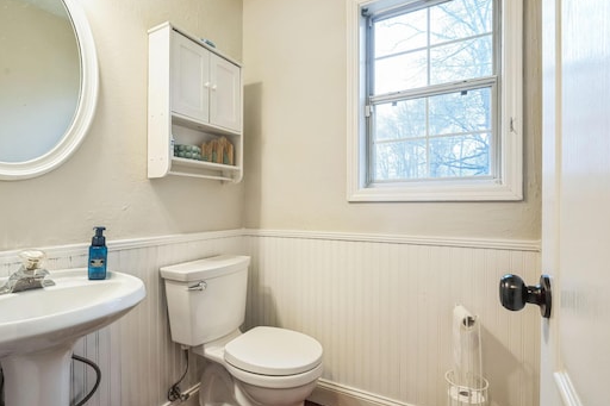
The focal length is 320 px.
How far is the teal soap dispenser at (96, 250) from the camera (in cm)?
115.1
